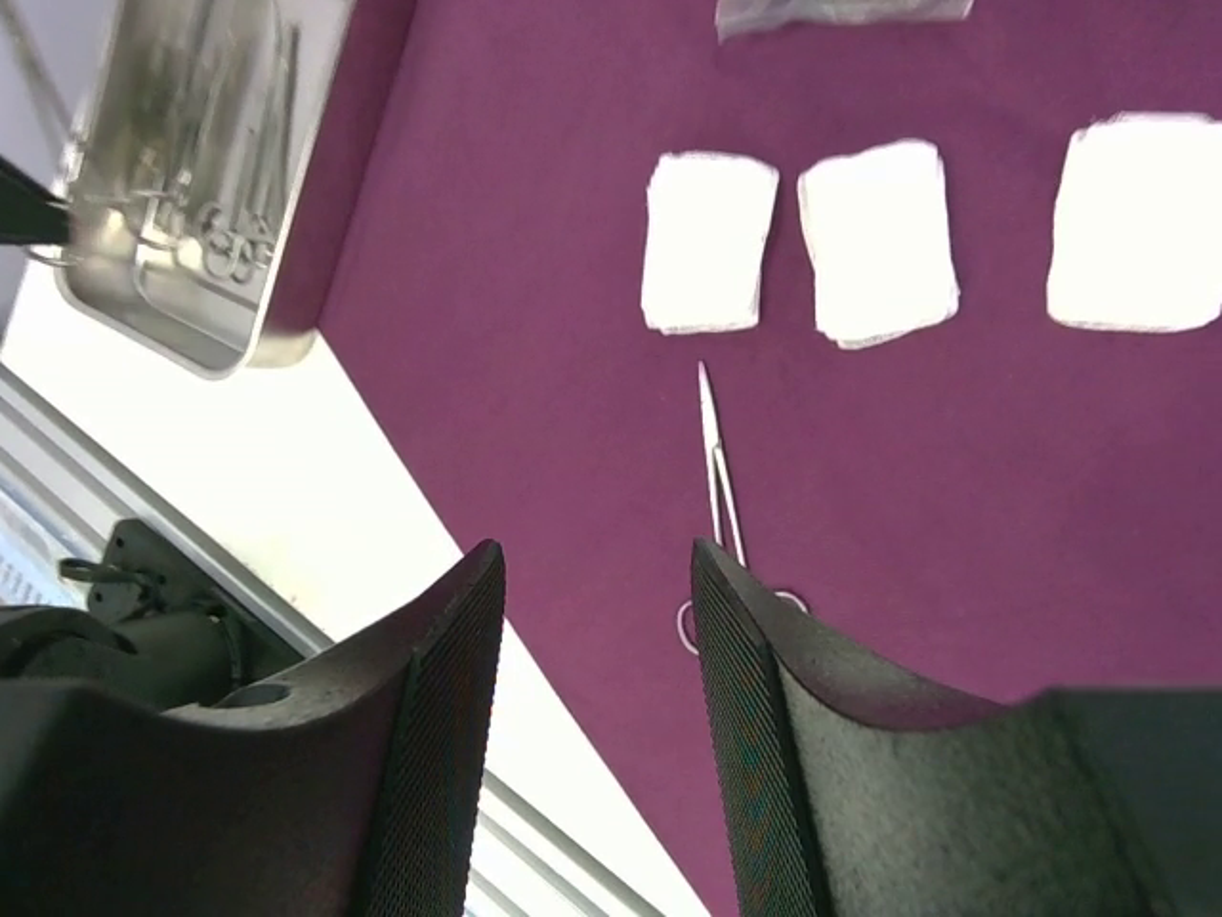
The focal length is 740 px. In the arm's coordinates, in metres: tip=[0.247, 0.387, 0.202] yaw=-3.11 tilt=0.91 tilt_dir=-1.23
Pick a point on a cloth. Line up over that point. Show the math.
Cloth: pixel (871, 209)
Going straight down, the gripper lands at: (752, 498)
Offset right in the picture: about 0.049 m
Offset up in the picture: about 0.113 m
Picture right, in the arm's axes = (cos(yaw), sin(yaw)) = (cos(-3.11), sin(-3.11)) = (-1.000, -0.032)
Picture up, in the arm's axes = (-sin(yaw), cos(yaw)) = (0.032, -1.000)
Move = offset right * picture right + offset up * picture up = 0.049 * (-1.000, -0.032) + 0.113 * (0.032, -1.000) = (-0.045, -0.115) m
New position = tip + move = (0.247, 0.387) + (-0.045, -0.115) = (0.202, 0.272) m
Length of the move = sqrt((-0.045)^2 + (-0.115)^2) = 0.123 m
Lined up before moving (within 0.02 m)? 0.123 >= 0.02, so no
